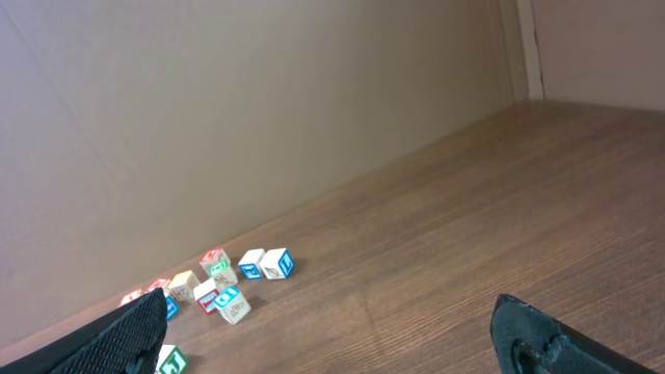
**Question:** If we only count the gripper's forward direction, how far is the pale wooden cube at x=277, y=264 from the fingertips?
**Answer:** 12 inches

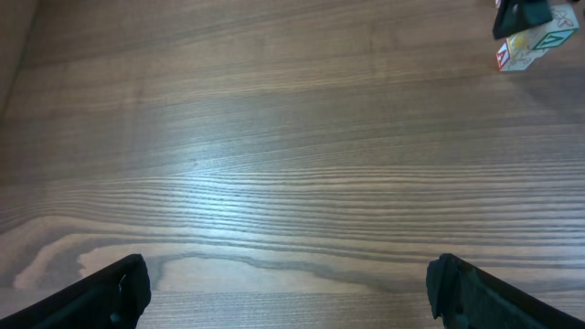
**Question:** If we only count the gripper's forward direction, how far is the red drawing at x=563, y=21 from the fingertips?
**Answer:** 10 inches

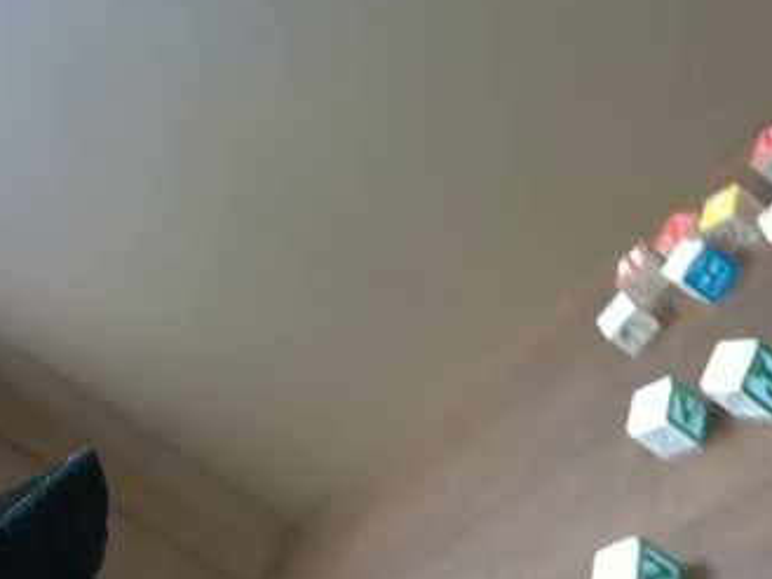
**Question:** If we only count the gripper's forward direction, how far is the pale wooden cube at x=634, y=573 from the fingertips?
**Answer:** 7 inches

